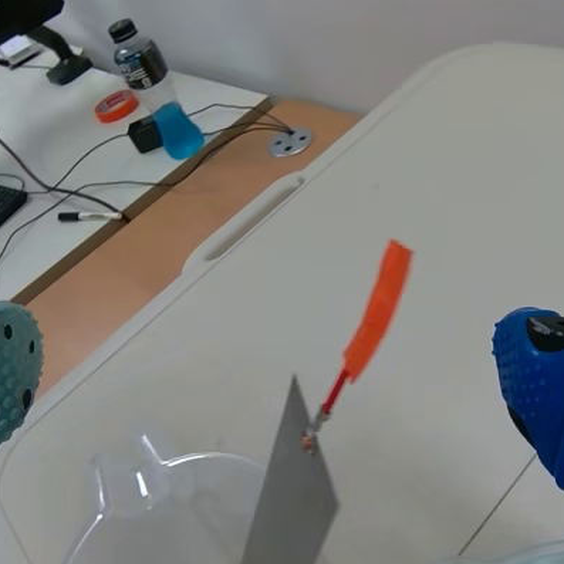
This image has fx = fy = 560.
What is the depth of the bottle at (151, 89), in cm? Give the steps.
Real size ≈ 5.7 cm
Opposite edges: (138, 96), (171, 80)
Size in the image = √((171 − 138)² + (96 − 80)²) = 37 px
Depth = focal length × real size ÷ size in the image = 560 × 5.7 ÷ 37 = 86.3 cm
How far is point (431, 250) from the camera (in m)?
0.359
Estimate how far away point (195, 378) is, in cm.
34.7
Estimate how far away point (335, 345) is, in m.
0.334
